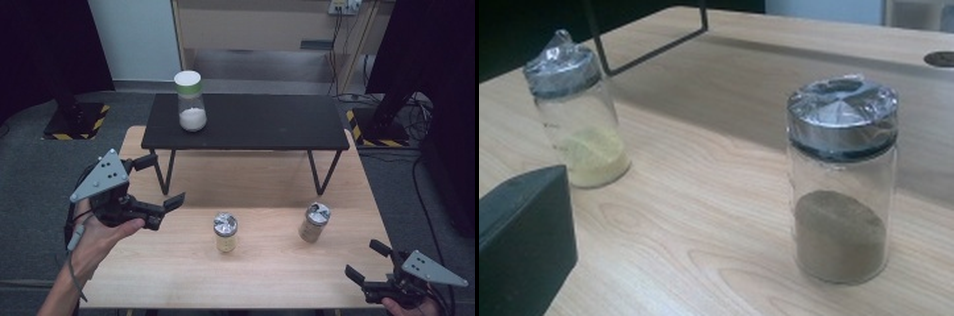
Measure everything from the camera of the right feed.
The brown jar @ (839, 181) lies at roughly 22.6 centimetres from the camera.
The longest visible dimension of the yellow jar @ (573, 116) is 13.1 centimetres.
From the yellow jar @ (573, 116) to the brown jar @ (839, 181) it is 23.2 centimetres.
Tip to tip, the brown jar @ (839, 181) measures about 12.5 centimetres.
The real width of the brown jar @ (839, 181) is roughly 5.6 centimetres.
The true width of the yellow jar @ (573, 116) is 5.8 centimetres.
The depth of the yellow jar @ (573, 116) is 35.4 centimetres.
